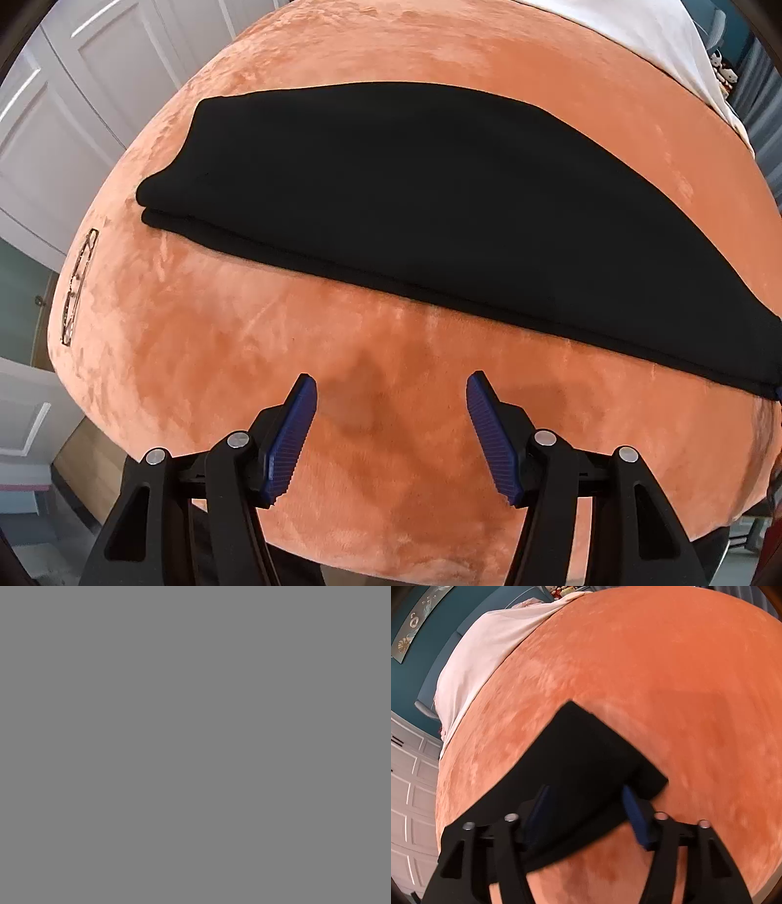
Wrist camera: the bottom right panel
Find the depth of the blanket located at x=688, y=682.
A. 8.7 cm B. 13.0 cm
B
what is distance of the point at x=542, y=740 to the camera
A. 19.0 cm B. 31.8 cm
A
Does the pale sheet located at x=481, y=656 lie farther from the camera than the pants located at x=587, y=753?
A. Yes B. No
A
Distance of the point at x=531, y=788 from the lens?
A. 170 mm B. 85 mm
A
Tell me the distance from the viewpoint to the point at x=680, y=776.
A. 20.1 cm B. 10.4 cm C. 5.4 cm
B
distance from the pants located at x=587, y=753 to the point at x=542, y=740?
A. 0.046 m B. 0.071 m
B
